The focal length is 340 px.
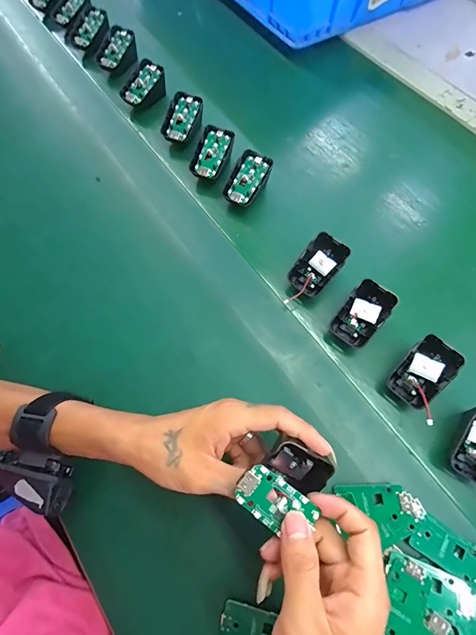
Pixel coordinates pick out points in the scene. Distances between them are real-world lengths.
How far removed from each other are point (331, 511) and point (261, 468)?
57mm

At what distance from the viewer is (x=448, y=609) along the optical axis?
264mm

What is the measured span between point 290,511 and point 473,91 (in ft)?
2.225

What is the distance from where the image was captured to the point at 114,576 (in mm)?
312

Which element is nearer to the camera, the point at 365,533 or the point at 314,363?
the point at 365,533

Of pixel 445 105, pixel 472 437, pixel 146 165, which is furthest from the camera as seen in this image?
pixel 445 105

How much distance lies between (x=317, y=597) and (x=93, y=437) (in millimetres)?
187

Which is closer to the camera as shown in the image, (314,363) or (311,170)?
(314,363)

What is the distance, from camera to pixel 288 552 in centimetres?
21.9

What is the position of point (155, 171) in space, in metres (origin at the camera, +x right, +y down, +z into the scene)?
(-0.111, -0.195, 0.454)

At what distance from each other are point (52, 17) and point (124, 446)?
75.0 cm

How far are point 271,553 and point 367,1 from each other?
80.1 centimetres

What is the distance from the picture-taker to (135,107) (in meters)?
0.507

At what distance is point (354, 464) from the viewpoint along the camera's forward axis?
1.042 ft

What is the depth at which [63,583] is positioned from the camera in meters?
0.339

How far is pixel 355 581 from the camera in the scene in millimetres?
210

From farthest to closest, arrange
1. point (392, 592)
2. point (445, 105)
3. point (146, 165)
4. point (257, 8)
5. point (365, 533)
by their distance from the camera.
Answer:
point (257, 8) → point (445, 105) → point (146, 165) → point (392, 592) → point (365, 533)

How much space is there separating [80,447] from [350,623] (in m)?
0.219

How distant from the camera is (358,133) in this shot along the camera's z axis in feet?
1.656

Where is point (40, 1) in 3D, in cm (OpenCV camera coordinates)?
(-35.3, -56.6, 60.6)

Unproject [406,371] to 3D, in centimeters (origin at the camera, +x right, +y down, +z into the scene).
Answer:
(17.1, 5.5, 34.5)

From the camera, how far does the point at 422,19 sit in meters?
0.629

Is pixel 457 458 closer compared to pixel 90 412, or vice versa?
pixel 90 412
